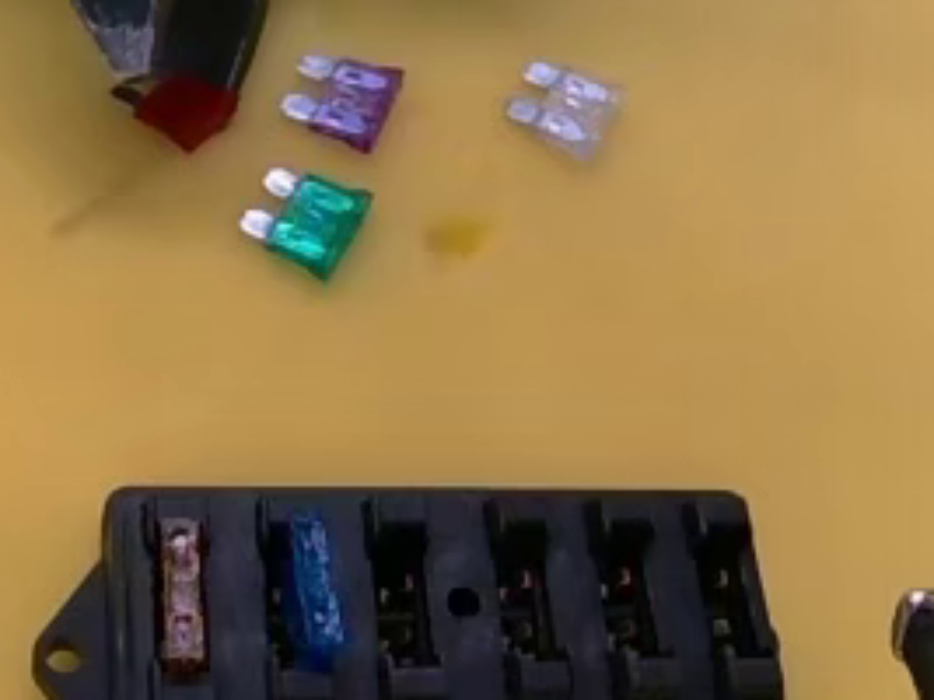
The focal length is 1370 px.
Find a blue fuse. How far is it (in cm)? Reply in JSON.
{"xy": [316, 621], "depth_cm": 16.9}
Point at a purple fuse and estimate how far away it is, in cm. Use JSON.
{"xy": [358, 92], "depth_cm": 24.9}
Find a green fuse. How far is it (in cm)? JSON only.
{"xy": [316, 218], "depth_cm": 23.2}
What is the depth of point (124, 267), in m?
0.225
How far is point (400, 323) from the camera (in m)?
0.232
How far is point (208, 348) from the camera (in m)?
0.222
